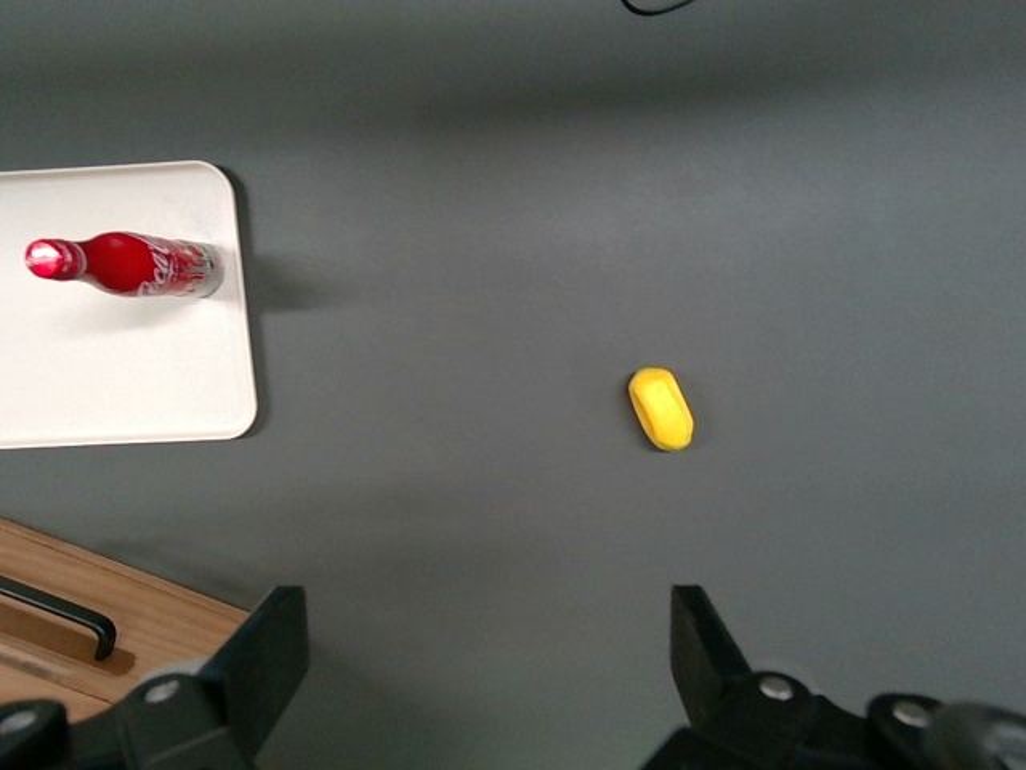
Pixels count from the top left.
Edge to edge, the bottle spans 47 mm.
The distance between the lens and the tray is 613 mm.
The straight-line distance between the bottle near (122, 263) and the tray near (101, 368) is 200 mm.
